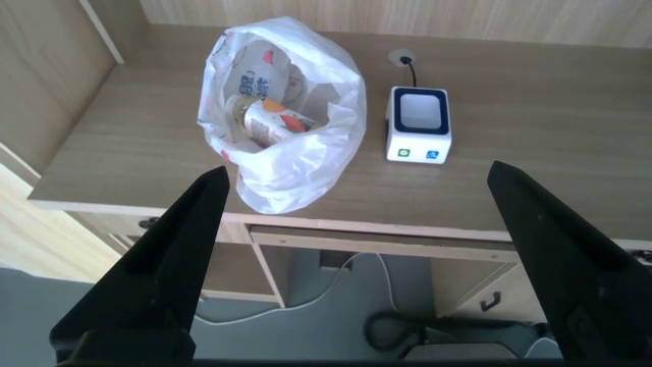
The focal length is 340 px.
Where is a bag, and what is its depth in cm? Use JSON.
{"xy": [272, 60], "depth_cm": 60.7}
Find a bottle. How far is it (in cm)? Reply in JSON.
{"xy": [268, 121], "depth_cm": 52.3}
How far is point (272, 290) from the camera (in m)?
1.042
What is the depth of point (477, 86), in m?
0.667
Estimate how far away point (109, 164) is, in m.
0.554
